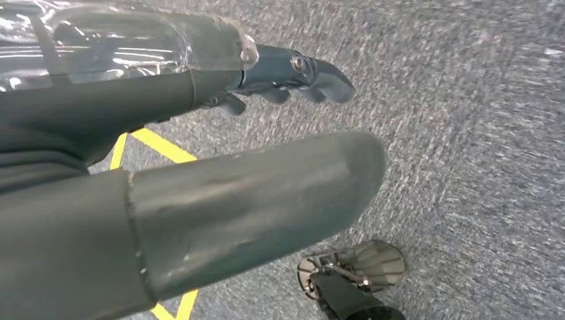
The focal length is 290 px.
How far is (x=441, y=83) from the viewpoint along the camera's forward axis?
17.54 inches

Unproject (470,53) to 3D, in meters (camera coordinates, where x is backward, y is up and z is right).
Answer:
(-0.427, 0.165, 0.281)

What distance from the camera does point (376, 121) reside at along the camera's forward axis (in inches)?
19.31

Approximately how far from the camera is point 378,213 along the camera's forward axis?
0.498 metres

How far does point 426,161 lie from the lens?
1.514ft

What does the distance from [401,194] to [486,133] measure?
153 mm

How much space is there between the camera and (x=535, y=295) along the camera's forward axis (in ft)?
1.349

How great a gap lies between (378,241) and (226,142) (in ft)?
1.191

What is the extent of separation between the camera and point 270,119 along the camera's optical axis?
57.5 centimetres

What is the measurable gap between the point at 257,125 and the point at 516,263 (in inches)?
19.12

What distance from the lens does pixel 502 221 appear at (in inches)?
16.65

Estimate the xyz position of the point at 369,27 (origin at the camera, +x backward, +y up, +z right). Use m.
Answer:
(-0.485, 0.229, 0.146)

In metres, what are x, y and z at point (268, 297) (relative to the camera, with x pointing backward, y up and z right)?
(-0.600, -0.282, -0.033)

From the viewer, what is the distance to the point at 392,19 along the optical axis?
1.538ft

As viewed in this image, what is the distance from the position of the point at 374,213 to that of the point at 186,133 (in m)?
0.445

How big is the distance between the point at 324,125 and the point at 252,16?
0.272 meters

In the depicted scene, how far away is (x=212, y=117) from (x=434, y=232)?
0.487 metres

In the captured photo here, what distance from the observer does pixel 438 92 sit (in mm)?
449
